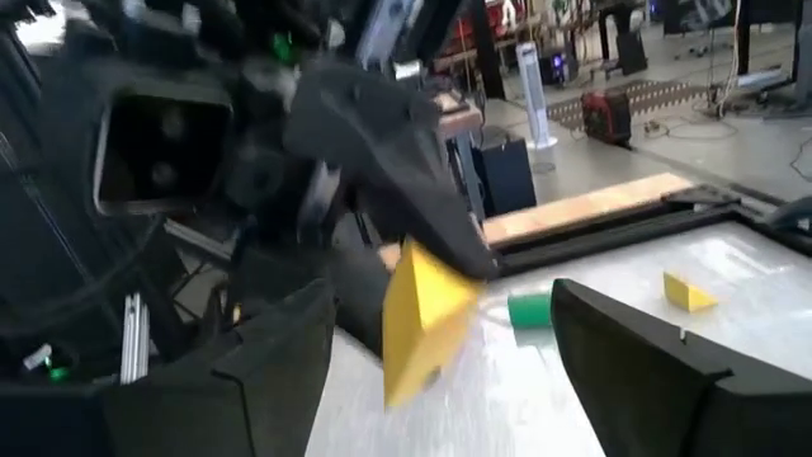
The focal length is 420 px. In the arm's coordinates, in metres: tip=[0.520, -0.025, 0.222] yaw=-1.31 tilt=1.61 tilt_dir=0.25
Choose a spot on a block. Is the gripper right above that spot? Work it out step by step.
Block: at (425, 316)
Where the gripper would land: (447, 306)
Offset right in the picture ~ -0.006 m
Offset up in the picture ~ -0.003 m
Picture right, in the arm's axes = (cos(yaw), sin(yaw)) = (cos(-1.31), sin(-1.31)) = (0.258, -0.966)
Picture up, in the arm's axes = (-sin(yaw), cos(yaw)) = (0.966, 0.258)
Move = offset right * picture right + offset up * picture up = -0.006 * (0.258, -0.966) + (-0.003) * (0.966, 0.258) = (-0.004, 0.005) m
New position = tip + move = (0.520, -0.025) + (-0.004, 0.005) = (0.516, -0.020) m
Distance to move = sqrt((-0.004)**2 + 0.005**2) = 0.006 m
Lined up (within 0.02 m)? 0.006 < 0.02, so yes
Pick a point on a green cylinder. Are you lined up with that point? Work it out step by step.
Green cylinder: at (533, 309)
Where the gripper would land: (447, 306)
Offset right in the picture ~ 0.070 m
Offset up in the picture ~ 0.267 m
Picture right, in the arm's axes = (cos(yaw), sin(yaw)) = (cos(-1.31), sin(-1.31)) = (0.258, -0.966)
Picture up, in the arm's axes = (-sin(yaw), cos(yaw)) = (0.966, 0.258)
Move = offset right * picture right + offset up * picture up = 0.070 * (0.258, -0.966) + 0.267 * (0.966, 0.258) = (0.276, 0.001) m
New position = tip + move = (0.520, -0.025) + (0.276, 0.001) = (0.796, -0.024) m
Distance to move = sqrt(0.276**2 + 0.001**2) = 0.276 m
Lined up (within 0.02 m)? 0.276 >= 0.02, so no
